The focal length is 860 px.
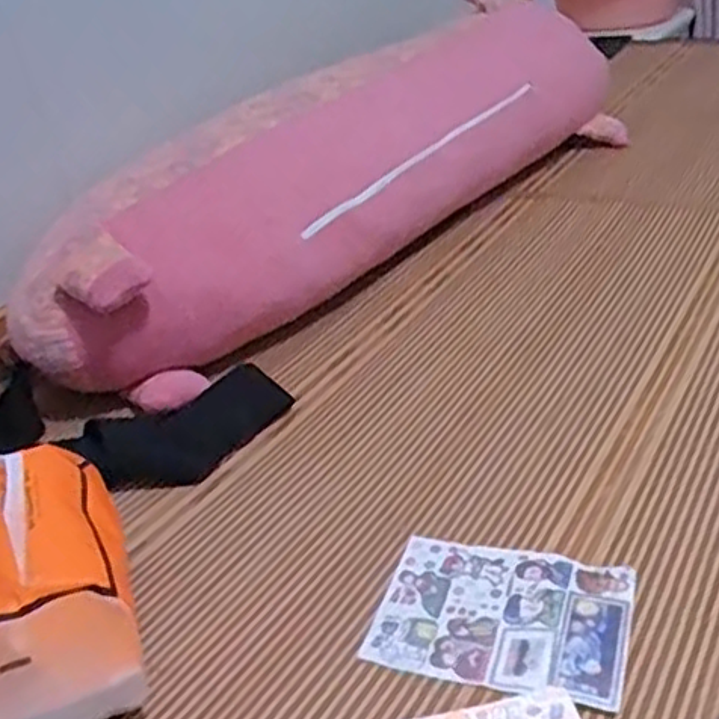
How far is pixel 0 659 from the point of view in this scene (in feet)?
1.342

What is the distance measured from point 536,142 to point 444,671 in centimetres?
80.0

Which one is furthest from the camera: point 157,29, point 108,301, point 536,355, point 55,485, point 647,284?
point 157,29

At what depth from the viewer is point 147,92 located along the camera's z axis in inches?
44.05

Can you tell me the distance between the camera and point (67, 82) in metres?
0.917

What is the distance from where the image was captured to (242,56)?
133.5 centimetres

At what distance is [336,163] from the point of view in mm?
822

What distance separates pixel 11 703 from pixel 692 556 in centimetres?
38.2

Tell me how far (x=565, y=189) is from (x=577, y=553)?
0.617 meters

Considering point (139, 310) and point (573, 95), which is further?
point (573, 95)

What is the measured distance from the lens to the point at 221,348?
0.767 metres

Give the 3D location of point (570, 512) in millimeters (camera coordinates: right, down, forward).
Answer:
(139, 101, 565)

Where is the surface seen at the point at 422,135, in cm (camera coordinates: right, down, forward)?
(6.4, -23.0, 87.4)

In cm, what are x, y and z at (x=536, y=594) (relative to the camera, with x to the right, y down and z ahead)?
(10.1, 13.4, 49.2)

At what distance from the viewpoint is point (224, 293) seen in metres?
0.728

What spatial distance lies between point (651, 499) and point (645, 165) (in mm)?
636

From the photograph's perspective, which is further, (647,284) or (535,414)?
(647,284)

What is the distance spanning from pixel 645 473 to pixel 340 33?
113.9cm

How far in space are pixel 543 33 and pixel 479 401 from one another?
0.630 m

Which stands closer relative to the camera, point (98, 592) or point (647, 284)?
point (98, 592)

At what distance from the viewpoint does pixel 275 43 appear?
138.8 centimetres

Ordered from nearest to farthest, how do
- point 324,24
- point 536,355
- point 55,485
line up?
point 55,485
point 536,355
point 324,24

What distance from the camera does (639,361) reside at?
0.709 metres
